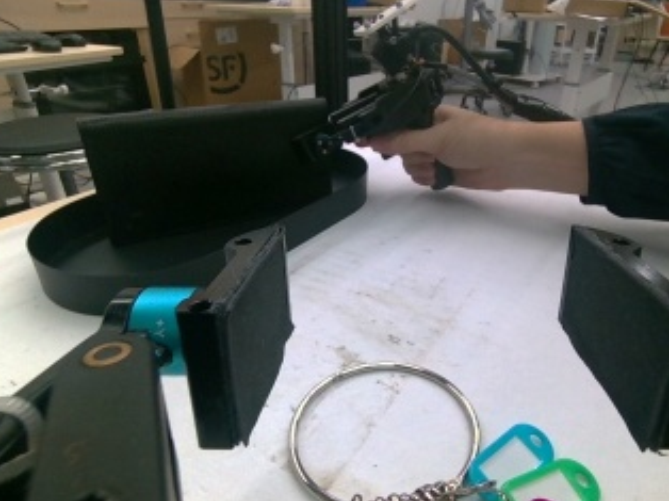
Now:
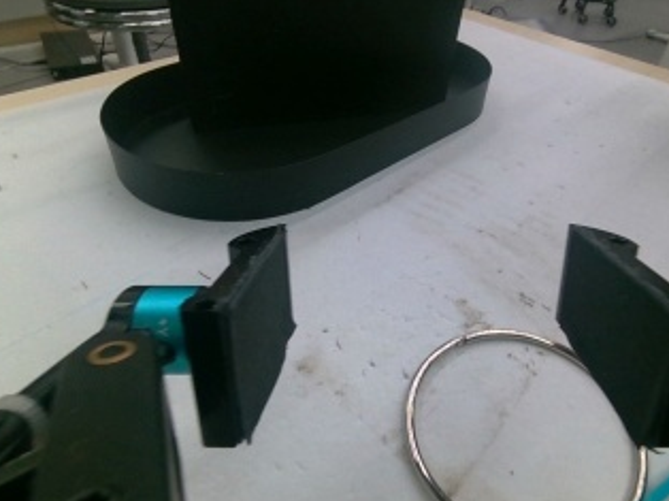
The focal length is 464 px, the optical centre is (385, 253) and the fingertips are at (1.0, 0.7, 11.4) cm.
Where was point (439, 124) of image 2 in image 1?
[329, 213]
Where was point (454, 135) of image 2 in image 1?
[342, 222]
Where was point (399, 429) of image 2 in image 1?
[285, 448]
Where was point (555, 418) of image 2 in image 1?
[412, 422]
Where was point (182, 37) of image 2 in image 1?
[96, 168]
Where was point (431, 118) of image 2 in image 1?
[321, 208]
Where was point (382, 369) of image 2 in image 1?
[273, 408]
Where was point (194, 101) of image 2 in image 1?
[112, 220]
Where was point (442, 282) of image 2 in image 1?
[325, 336]
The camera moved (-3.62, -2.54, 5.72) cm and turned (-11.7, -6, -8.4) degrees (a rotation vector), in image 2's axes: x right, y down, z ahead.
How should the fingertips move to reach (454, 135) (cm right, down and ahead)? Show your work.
Same point in image 1: (342, 222)
Lens distortion: small
Without the rotation = (342, 222) rotated by (11.7, 6, 8.4) degrees = (402, 122)
Disparity in x = 402 - 454 = -52 px
Pixels from centre = 402 - 385 = 17 px
Depth = (focal length * move right - pixels from centre * move ahead) / disparity = (464 * (-3.62) - 17 * 5.72) / (-52) = (-1679.68 - 97.24) / (-52) = -1776.92 / (-52) = 34.2 cm
Right of the camera = (x - centre x) * depth / focal length = (454 - 385) * 34.2 / 464 = 5.1 cm
Down from the camera = (y - centre y) * depth / focal length = (135 - 253) * 34.2 / 464 = -8.7 cm
Offset = (right, down, depth) - fingertips = (5.1, -8.7, 34.2) - (1.0, 0.7, 11.4) = (4.1, -9.4, 22.8) cm
Between the fingers? no
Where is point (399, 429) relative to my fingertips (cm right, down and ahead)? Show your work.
Same point in image 1: (285, 448)
Lens distortion: small
Without the rotation = (285, 448) rotated by (11.7, 6, 8.4) degrees = (321, 330)
Disparity in y = 330 - 429 = -99 px
Pixels from centre = 330 - 253 = 77 px
Depth = (focal length * move down - pixels from centre * move ahead) / disparity = (464 * (-2.54) - 77 * 5.72) / (-99) = (-1178.56 - 440.44) / (-99) = -1619 / (-99) = 16.4 cm
Right of the camera = (x - centre x) * depth / focal length = (399 - 385) * 16.4 / 464 = 0.5 cm
Down from the camera = (y - centre y) * depth / focal length = (429 - 253) * 16.4 / 464 = 6.2 cm
Offset = (right, down, depth) - fingertips = (0.5, 6.2, 16.4) - (1.0, 0.7, 11.4) = (-0.5, 5.5, 5.0) cm
Between the fingers? no
